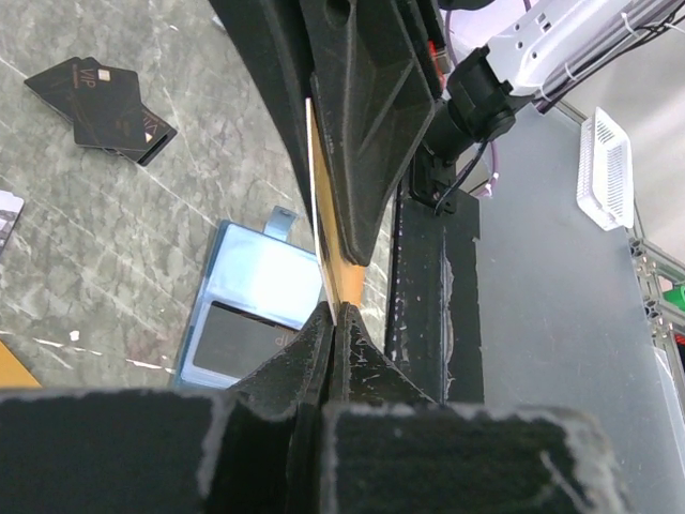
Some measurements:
* **direct distance point x=32, y=375–the orange-gold credit card at x=328, y=246 (centimetres):** 26
* **direct distance point x=18, y=66–point x=178, y=21 (centimetres):** 17
* **direct distance point x=300, y=78–point x=524, y=266 (centimetres):** 54
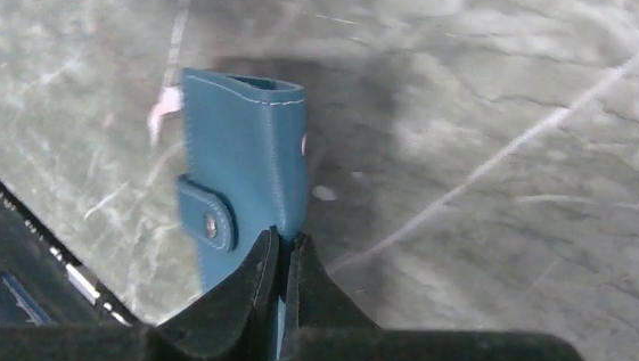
* **direct distance point x=160, y=75–the closed holder at x=243, y=138 (centimetres):** 8
* **direct distance point x=14, y=78–point x=27, y=18 (centimetres):** 4
* **direct distance point x=232, y=210–point x=483, y=91 (centimetres):** 8
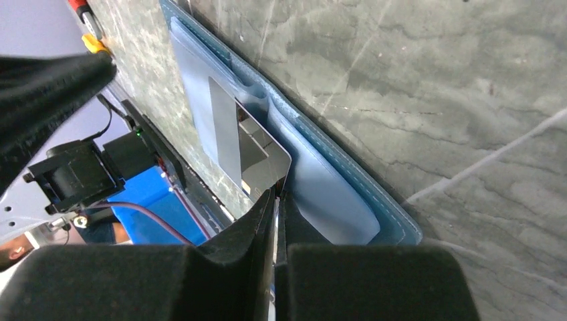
* **direct distance point x=503, y=265–the dark credit card at x=254, y=150 (centimetres):** 10
* **direct distance point x=118, y=141–point x=178, y=51 (centimetres):** 33
* **direct distance point x=206, y=145–point x=199, y=237 (centimetres):** 39
